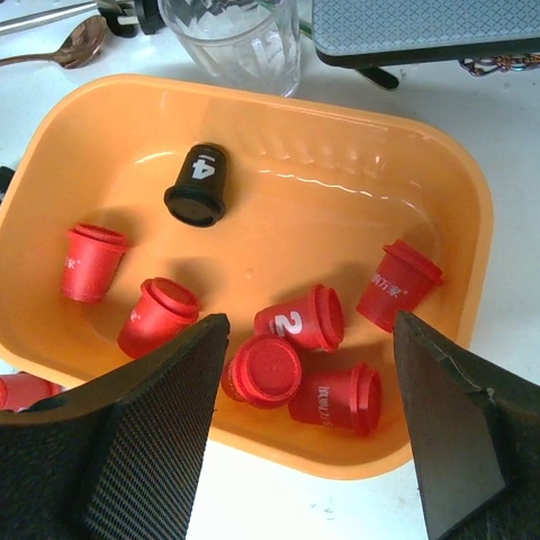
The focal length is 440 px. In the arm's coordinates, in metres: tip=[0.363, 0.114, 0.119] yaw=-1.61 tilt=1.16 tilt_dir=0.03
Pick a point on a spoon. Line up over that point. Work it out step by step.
Spoon: pixel (80, 47)
Going straight down, the gripper lands at: (330, 352)
Gap right in the image ≈ -0.179 m
Gap up in the image ≈ 0.223 m
Image right, in the arm's axes = (cos(yaw), sin(yaw)) = (cos(-1.61), sin(-1.61)) = (-0.039, -0.999)
Image up, in the arm's axes = (-sin(yaw), cos(yaw)) = (0.999, -0.039)
Move = gap right * image right + gap up * image up = -0.179 * (-0.039, -0.999) + 0.223 * (0.999, -0.039) = (0.230, 0.170) m
New position = tip + move = (0.363, 0.114) + (0.230, 0.170) = (0.593, 0.284) m
Length of the move = sqrt(0.230^2 + 0.170^2) = 0.286 m
Lined up before the move (within 0.02 m)? 0.286 >= 0.02, so no
